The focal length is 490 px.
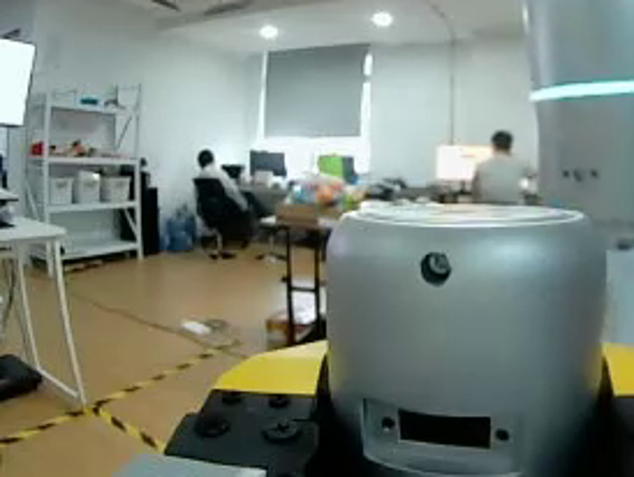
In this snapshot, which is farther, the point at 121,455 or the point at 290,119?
the point at 290,119

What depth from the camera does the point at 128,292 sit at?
143.42 inches

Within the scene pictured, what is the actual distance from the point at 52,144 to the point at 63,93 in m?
0.482

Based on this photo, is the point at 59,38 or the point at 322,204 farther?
the point at 59,38

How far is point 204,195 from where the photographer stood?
207.54 inches

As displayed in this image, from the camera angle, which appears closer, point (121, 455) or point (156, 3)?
point (121, 455)

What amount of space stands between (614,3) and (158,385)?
2350 millimetres

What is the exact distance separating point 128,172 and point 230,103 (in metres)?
1.657

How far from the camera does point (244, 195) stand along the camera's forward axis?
537.7 centimetres

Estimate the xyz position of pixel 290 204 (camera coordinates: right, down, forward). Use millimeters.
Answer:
(-133, -162, 2455)

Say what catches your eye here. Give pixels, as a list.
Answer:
- probe (466, 318)

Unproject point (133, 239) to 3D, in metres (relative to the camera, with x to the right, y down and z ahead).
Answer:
(-1.946, 0.090, 4.916)

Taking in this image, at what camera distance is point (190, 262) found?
188.68 inches

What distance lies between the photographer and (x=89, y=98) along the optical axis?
426.2 cm

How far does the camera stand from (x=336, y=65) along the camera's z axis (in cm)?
518.8

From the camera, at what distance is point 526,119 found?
172.11 inches

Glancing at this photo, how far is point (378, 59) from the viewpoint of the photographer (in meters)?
4.981

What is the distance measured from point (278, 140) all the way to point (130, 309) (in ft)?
9.734
